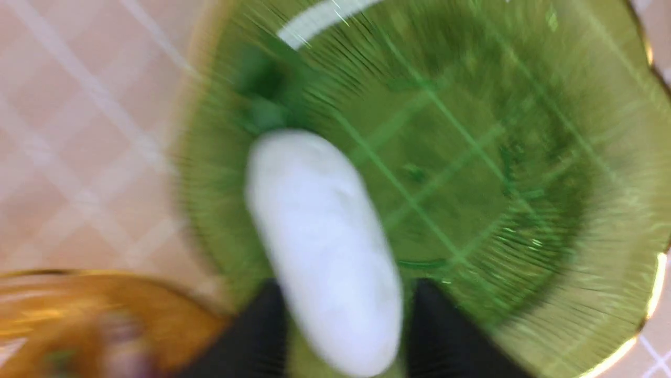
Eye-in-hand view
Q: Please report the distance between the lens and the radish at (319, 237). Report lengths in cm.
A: Approximately 19.6 cm.
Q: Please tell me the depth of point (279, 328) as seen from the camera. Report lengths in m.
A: Depth: 0.103 m.
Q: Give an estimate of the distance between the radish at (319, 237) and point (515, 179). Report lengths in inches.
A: ~4.5 in
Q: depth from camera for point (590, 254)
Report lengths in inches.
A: Close to 9.5 in.
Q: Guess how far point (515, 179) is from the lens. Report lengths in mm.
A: Depth: 247 mm.
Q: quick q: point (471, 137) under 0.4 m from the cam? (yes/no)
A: yes
